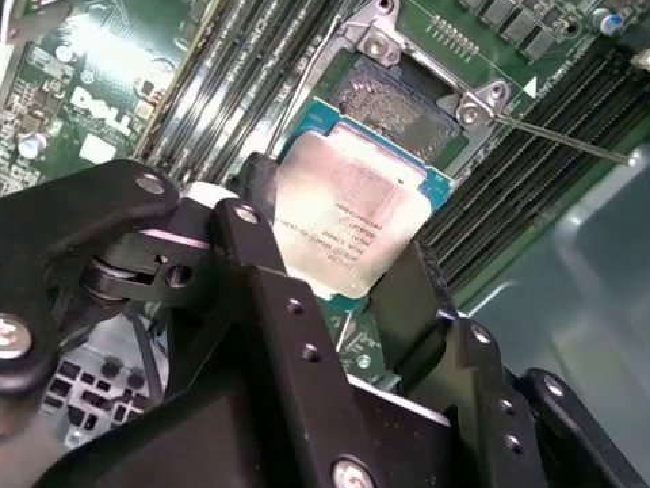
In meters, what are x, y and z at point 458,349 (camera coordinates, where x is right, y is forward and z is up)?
(0.028, 0.115, -0.022)

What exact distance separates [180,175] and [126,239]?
14.1cm

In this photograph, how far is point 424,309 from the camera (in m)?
0.133

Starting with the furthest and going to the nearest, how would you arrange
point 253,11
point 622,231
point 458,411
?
point 622,231, point 253,11, point 458,411

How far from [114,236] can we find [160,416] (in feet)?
0.127

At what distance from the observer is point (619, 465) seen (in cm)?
10.0

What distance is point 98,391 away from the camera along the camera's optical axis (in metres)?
0.303

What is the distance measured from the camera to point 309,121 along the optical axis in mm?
140

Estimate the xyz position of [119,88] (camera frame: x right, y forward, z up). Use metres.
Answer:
(-0.084, 0.216, 0.063)

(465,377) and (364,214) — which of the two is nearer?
(465,377)

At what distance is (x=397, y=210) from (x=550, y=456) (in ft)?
0.228

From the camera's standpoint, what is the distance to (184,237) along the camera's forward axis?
0.102m

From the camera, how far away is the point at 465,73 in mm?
214

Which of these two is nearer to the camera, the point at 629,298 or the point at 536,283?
the point at 629,298

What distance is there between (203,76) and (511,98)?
12.2 centimetres

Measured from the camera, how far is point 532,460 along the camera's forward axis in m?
0.086

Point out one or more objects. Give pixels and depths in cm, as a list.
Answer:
- cpu (348, 218): 14.7 cm

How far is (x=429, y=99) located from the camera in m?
0.217
